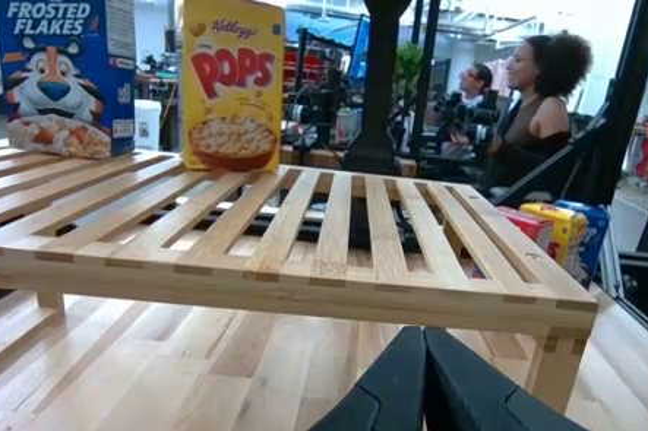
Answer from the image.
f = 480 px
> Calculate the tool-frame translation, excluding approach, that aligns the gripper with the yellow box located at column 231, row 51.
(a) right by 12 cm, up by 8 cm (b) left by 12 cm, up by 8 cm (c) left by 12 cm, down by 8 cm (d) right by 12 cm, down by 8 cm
b
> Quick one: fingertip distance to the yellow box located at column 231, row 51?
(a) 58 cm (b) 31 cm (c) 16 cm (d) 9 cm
b
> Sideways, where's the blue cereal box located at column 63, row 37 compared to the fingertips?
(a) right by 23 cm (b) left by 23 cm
b
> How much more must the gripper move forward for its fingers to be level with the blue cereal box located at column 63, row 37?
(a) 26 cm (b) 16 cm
a
